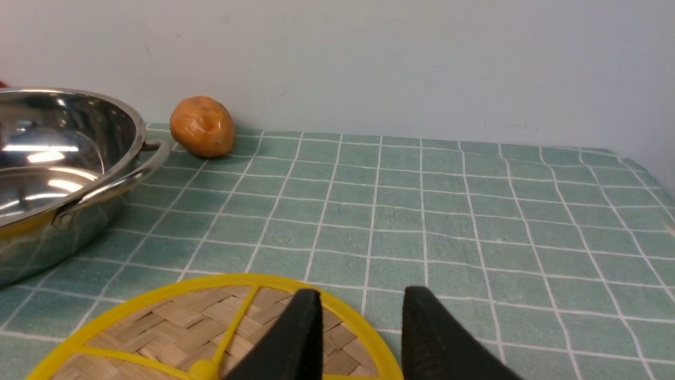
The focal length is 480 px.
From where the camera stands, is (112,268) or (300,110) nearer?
(112,268)

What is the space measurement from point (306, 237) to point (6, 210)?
26.3 centimetres

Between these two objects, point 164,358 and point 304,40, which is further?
point 304,40

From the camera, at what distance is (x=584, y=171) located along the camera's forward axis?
1.601ft

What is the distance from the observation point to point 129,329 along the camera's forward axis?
0.960ft

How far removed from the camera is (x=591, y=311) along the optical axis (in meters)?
0.328

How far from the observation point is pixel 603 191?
45.5 centimetres

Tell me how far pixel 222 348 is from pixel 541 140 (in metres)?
0.409

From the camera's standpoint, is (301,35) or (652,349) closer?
(652,349)

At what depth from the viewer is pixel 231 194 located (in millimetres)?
445

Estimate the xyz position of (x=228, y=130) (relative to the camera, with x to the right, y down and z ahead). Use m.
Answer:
(-0.121, -0.070, 0.488)

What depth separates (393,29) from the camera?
47.4 cm

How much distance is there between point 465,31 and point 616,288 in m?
0.269

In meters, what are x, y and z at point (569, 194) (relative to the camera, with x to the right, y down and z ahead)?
(0.209, -0.004, 0.453)

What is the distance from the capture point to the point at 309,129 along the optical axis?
0.556 meters

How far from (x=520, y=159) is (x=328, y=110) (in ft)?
0.703

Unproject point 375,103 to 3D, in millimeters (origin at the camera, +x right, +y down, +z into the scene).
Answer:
(31, -104, 526)

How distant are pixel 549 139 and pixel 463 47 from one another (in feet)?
0.477

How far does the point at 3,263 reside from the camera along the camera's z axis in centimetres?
30.6

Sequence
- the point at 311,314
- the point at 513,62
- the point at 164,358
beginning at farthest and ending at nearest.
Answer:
the point at 513,62, the point at 164,358, the point at 311,314

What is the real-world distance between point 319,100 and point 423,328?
18.10 inches

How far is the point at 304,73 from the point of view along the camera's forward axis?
0.514 m

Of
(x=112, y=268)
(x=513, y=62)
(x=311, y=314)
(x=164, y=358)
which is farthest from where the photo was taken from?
(x=513, y=62)
